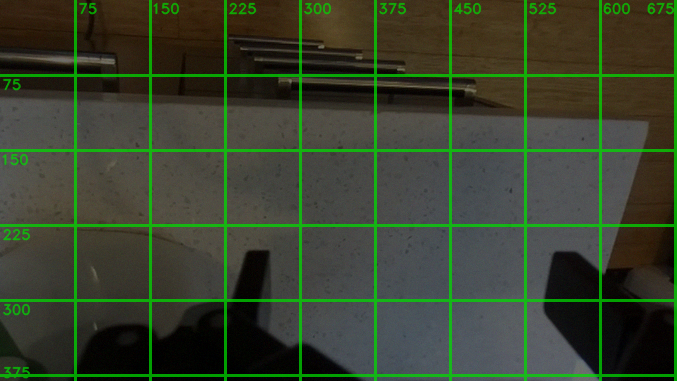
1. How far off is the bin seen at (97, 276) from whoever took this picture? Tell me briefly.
The camera is separated from the bin seen at (97, 276) by 27.3 cm.
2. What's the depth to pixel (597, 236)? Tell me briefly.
The range from the camera to pixel (597, 236) is 44.6 cm.
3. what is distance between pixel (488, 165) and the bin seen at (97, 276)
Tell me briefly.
Between pixel (488, 165) and the bin seen at (97, 276), the distance is 28.0 cm.
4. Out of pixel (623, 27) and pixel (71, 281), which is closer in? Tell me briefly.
Of pixel (623, 27) and pixel (71, 281), nearest the camera position is pixel (71, 281).
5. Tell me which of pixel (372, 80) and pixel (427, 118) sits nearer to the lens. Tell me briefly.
Checking pixel (372, 80) against pixel (427, 118), the one with less depth is pixel (427, 118).
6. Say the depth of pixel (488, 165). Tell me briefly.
In this image, the depth of pixel (488, 165) is roughly 39.5 cm.
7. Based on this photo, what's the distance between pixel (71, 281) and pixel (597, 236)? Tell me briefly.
Measured point to point, pixel (71, 281) and pixel (597, 236) are 40.3 cm apart.
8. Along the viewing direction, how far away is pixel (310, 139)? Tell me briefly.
From where the picture was taken, pixel (310, 139) is about 35.0 cm away.
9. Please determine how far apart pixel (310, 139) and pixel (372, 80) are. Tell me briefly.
distance from pixel (310, 139) to pixel (372, 80) is roughly 10.5 cm
